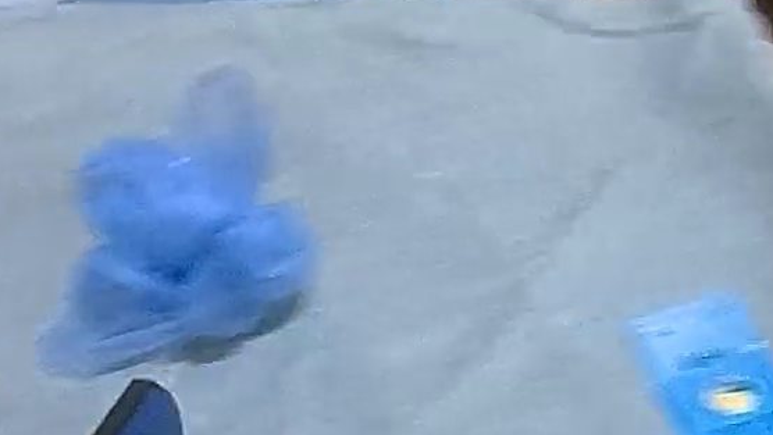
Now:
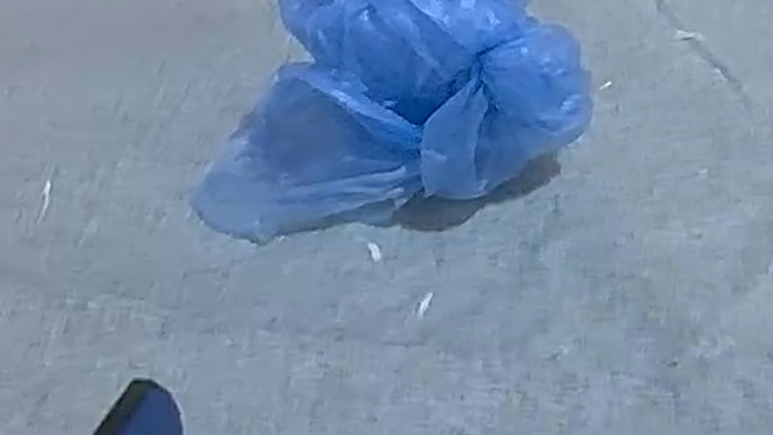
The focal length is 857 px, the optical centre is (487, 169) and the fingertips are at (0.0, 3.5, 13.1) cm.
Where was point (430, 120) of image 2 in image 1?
[189, 283]
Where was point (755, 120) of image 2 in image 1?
[482, 243]
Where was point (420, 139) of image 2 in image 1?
[185, 297]
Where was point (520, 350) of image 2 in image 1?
out of view
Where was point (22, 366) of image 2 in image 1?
out of view
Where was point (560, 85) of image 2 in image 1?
[281, 249]
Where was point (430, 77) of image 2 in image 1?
[183, 252]
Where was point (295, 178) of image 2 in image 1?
[105, 331]
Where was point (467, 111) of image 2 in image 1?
[214, 275]
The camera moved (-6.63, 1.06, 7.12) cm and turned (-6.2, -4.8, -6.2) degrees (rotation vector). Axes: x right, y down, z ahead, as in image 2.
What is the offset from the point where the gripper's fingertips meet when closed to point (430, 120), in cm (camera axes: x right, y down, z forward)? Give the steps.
Same point in image 1: (189, 283)
Lens distortion: too large to triangulate
Depth by eye ≈ 21.9 cm
Right of the camera = (x - centre x) × depth / focal length = (430 - 487) × 21.9 / 857 = -1.5 cm
Down from the camera = (y - centre y) × depth / focal length = (120 - 169) × 21.9 / 857 = -1.3 cm
Offset = (right, down, depth) - fingertips = (-1.5, -1.3, 21.9) - (0.0, 3.5, 13.1) = (-1.5, -4.8, 8.8) cm
If I closed now, would that point be between the fingertips? no
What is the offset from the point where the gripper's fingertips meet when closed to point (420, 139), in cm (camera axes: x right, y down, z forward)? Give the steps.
Same point in image 1: (185, 297)
Lens distortion: too large to triangulate
Depth by eye ≈ 22.1 cm
Right of the camera = (x - centre x) × depth / focal length = (420 - 487) × 22.1 / 857 = -1.7 cm
Down from the camera = (y - centre y) × depth / focal length = (139 - 169) × 22.1 / 857 = -0.8 cm
Offset = (right, down, depth) - fingertips = (-1.7, -0.8, 22.1) - (0.0, 3.5, 13.1) = (-1.7, -4.3, 9.0) cm
If I closed now, would that point be between the fingertips? no
